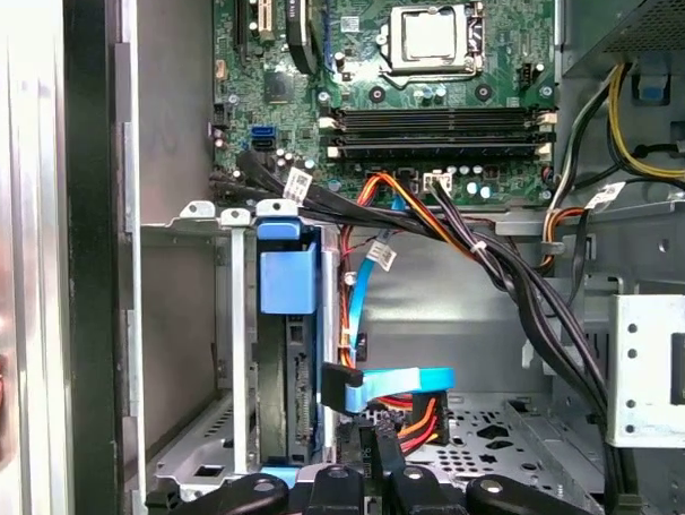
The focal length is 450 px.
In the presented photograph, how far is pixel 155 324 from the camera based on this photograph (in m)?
0.241

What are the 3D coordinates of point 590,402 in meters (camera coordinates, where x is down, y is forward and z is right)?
(0.067, 0.205, 0.116)

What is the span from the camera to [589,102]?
0.305m

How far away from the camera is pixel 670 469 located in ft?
0.616

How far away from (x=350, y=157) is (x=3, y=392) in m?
0.342

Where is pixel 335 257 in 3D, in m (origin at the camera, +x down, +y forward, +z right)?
(0.000, 0.215, -0.004)

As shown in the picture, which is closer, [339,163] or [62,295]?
[339,163]

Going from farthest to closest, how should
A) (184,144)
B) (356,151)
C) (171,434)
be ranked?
(356,151)
(184,144)
(171,434)

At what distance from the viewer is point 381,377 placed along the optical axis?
5.80 inches

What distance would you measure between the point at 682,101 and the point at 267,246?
31.9 cm

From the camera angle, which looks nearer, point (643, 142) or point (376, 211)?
point (376, 211)

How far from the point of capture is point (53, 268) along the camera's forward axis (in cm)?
36.1

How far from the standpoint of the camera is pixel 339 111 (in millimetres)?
310

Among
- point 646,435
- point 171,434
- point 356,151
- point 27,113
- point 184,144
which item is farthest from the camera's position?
point 27,113

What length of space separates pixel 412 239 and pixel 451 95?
106 millimetres

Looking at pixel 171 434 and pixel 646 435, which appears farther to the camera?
pixel 171 434

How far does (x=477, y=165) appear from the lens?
315mm

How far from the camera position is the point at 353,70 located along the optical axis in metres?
0.323

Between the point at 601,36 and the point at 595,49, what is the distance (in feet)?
0.039

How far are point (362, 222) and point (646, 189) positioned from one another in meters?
0.209

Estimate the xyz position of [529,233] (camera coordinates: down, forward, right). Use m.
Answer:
(-0.017, 0.322, 0.135)

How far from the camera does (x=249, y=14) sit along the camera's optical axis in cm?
32.5

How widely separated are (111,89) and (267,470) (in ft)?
0.547
